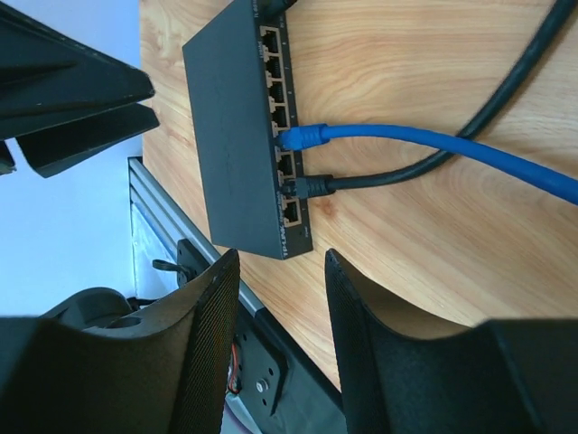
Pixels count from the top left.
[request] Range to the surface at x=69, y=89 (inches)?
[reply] 6.4 in
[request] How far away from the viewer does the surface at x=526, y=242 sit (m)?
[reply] 0.129 m
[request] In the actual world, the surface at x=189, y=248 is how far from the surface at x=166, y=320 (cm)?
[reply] 31.6 cm
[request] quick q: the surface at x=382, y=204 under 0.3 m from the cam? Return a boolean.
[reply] true
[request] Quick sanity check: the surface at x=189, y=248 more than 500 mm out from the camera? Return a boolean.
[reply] false
